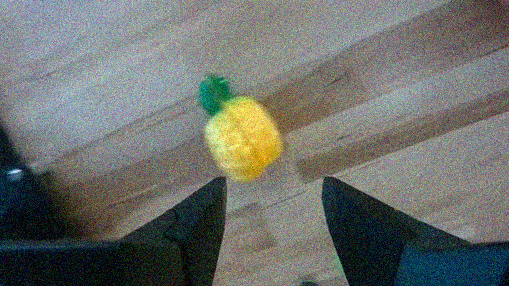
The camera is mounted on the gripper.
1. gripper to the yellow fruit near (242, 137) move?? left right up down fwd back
left by 2.0 centimetres, up by 0.4 centimetres, forward by 6.0 centimetres
